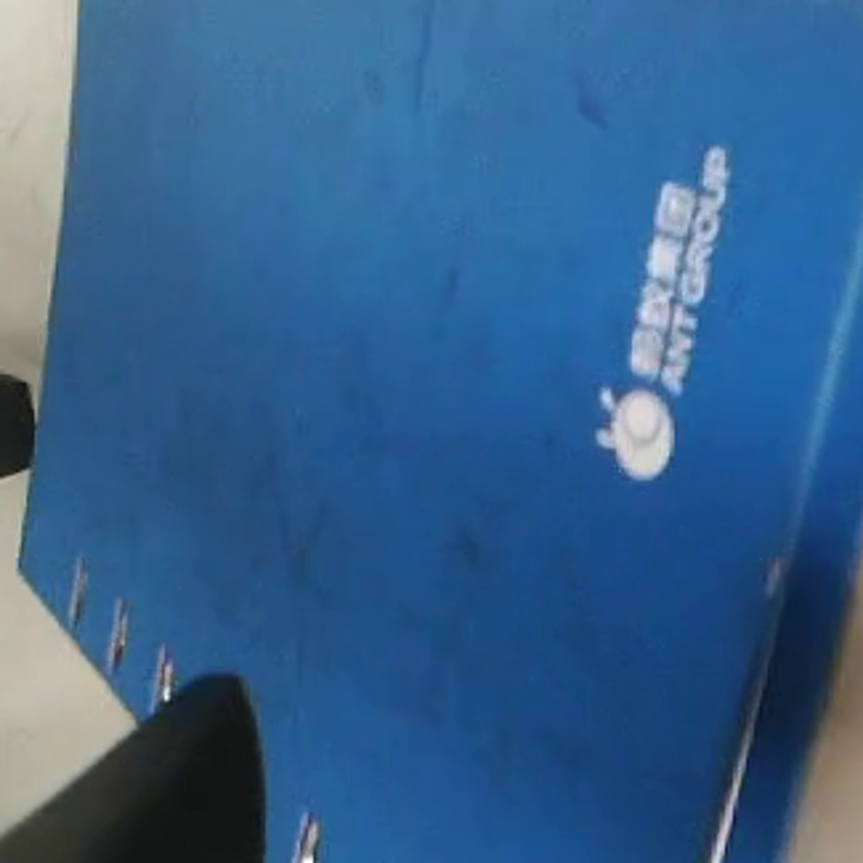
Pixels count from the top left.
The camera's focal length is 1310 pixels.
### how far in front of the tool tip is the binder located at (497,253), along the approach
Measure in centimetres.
6.0

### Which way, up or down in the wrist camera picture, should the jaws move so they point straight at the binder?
up

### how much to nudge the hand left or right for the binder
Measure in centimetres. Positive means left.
1.0

